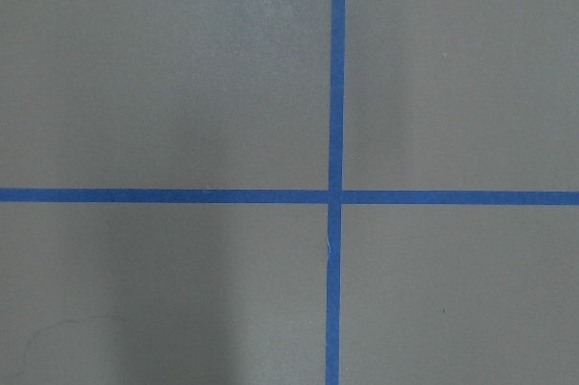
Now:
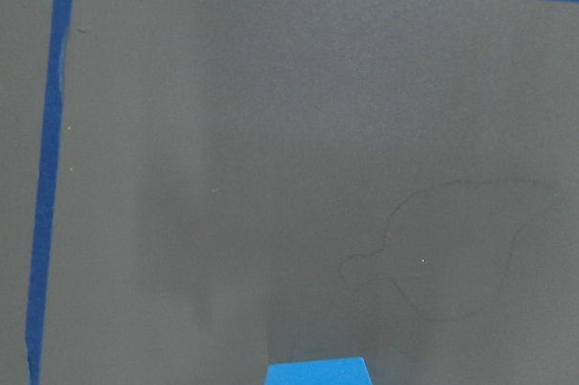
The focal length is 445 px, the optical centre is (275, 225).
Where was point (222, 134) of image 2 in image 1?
out of view
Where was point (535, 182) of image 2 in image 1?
[116, 316]
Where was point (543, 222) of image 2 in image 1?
[125, 341]
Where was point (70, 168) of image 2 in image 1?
out of view
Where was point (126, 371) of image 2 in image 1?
out of view
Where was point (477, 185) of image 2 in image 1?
[80, 321]
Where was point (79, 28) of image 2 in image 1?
out of view
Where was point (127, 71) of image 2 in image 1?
out of view
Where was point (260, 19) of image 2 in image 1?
out of view
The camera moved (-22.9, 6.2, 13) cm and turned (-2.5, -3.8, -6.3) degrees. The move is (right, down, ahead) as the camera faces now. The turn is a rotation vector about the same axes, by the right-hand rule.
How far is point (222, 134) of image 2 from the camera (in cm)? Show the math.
In image 1: out of view, so can't triangulate
Estimated depth ≈ 22.3 cm
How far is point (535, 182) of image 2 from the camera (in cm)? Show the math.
In image 1: (116, 316)
Lens distortion: small
With the camera's turn undone = (116, 316) rotated by (2.5, 3.8, 6.3) degrees = (142, 278)
Disparity in x = 142 - 535 = -393 px
Pixels from centre = 142 - 275 = -133 px
Depth = (focal length · move right - pixels from centre · move ahead) / disparity = (445 · (-22.9) - (-133) · 13) / (-393) = (-10190.5 - (-1729)) / (-393) = -8461.5 / (-393) = 21.5 cm
